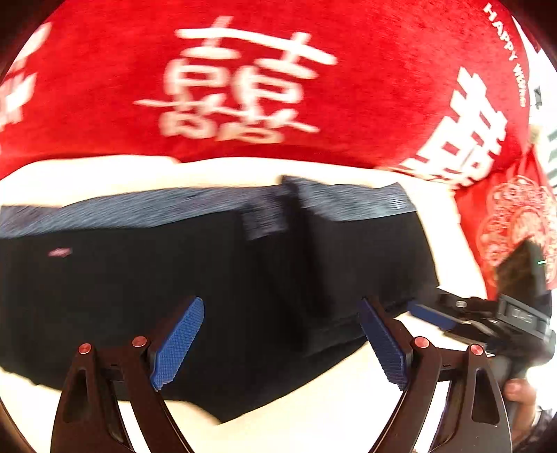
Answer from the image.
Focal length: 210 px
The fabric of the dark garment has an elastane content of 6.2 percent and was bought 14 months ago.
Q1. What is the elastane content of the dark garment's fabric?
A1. 6.2 percent

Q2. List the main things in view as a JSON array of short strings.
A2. ["black garment with grey band", "cream sheet", "red fabric with white characters", "black camera-like device", "hand", "gripper jaws"]

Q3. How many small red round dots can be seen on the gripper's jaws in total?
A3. Four

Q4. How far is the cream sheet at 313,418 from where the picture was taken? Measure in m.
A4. 0.21 m

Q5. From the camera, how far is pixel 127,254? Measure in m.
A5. 0.20 m

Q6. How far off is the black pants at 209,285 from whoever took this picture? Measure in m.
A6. 0.22 m

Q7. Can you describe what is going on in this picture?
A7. A dark garment with a grey band, which looks like a pair of pants, lies folded on a cream surface in front of a robot gripper. Behind it is red fabric with white Chinese characters. At the right edge, a hand holds a black device that looks like a camera.

